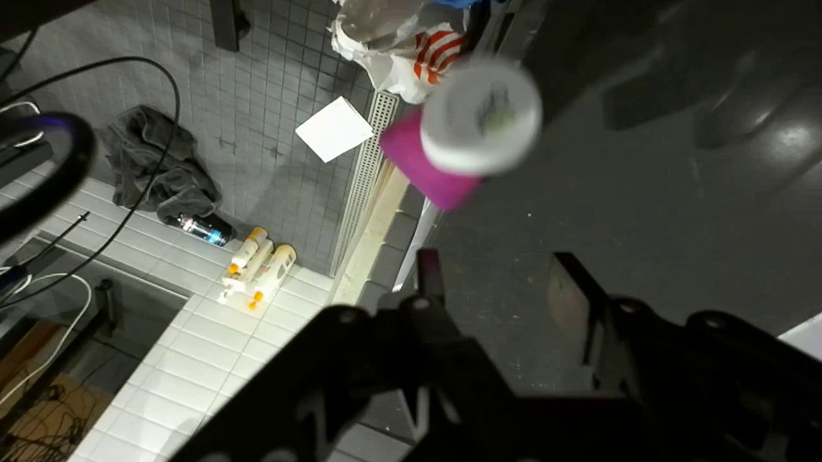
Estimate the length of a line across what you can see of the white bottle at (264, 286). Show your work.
Real span ≈ 29.8 cm
Opposite edges: (251, 309), (289, 245)
Span in the image = √((289 - 251)² + (309 - 245)²) = 74 px
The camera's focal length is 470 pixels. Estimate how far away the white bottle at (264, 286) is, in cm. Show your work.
Depth = focal length · real span / span in the image = 470 · 29.8 / 74 = 189.3 cm
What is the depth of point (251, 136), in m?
1.588
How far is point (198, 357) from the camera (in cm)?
161.3
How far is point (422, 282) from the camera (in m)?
0.141
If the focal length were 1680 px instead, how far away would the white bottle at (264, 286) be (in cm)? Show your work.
Depth = focal length · real span / span in the image = 1680 · 29.8 / 74 = 676.5 cm
